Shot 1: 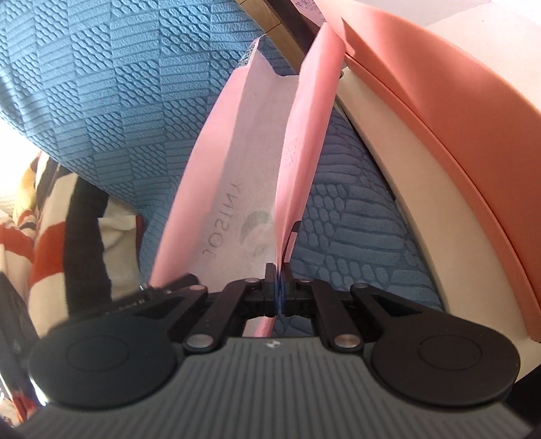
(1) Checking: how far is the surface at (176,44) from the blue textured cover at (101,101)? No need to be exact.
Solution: 13 cm
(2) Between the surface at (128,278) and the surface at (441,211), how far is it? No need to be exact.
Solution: 41 cm
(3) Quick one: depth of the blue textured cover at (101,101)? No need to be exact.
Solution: 25 cm
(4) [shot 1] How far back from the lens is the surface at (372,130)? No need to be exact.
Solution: 22 cm
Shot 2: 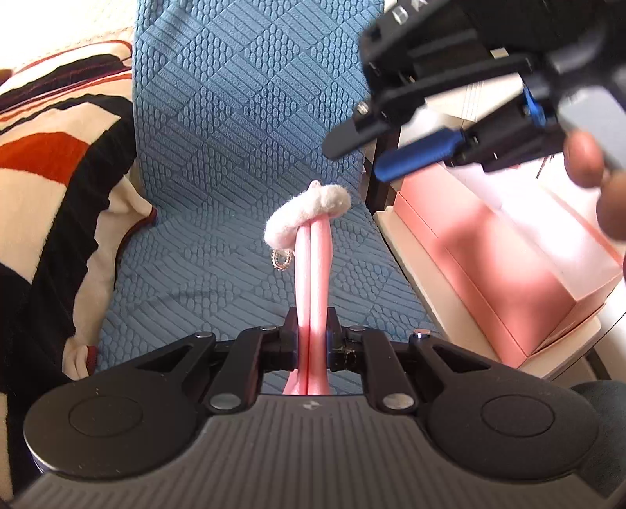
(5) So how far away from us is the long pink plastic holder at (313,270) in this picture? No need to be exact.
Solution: 13 cm
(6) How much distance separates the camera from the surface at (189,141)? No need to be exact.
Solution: 38 cm
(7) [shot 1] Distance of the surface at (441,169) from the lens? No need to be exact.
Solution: 16 cm
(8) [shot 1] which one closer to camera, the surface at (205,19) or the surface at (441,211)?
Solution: the surface at (441,211)
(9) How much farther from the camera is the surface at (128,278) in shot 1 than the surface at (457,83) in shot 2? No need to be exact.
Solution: 24 cm
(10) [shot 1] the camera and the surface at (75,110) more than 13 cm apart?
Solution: yes
